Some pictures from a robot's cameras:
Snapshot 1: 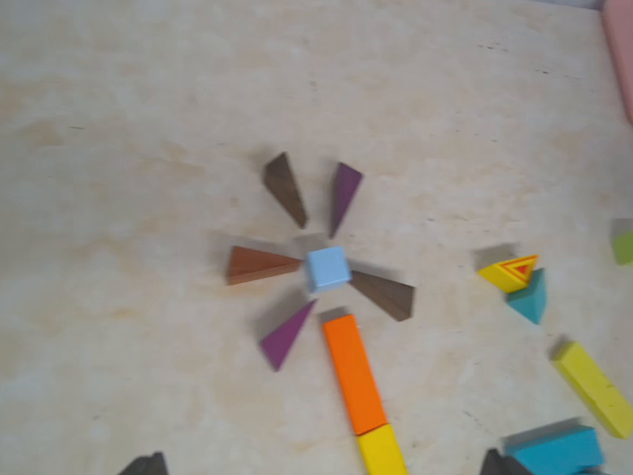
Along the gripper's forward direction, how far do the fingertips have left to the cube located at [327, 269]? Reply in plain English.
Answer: Looks like 8.2 inches.
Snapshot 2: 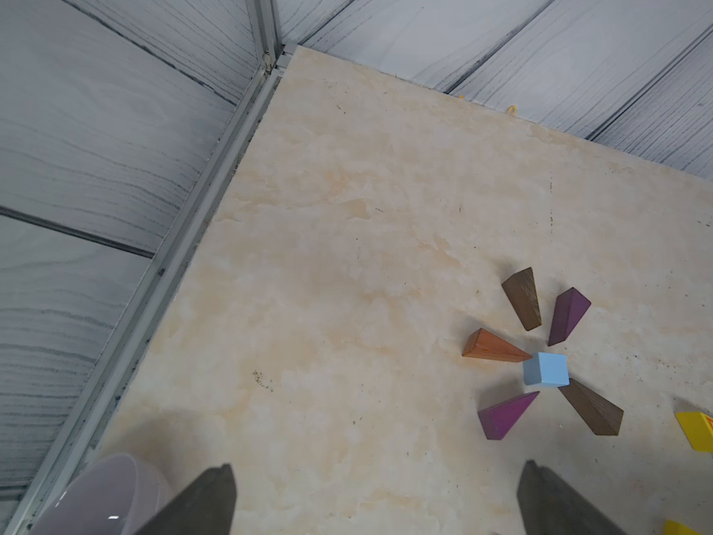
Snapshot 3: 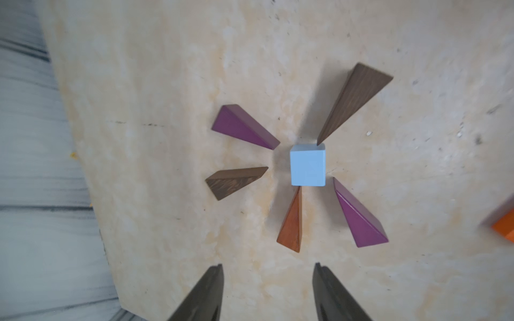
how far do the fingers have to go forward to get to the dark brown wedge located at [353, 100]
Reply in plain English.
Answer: 2.8 inches or so.
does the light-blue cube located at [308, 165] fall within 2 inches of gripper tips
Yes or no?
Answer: No
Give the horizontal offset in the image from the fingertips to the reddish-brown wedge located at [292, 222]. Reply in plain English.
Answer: 1.1 inches right.
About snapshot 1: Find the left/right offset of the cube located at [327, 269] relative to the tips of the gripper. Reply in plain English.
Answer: For the cube located at [327, 269]: 0.5 inches right.
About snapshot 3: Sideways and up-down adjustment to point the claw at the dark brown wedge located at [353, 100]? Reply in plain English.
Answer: Go 2.5 inches right and 2.8 inches up.
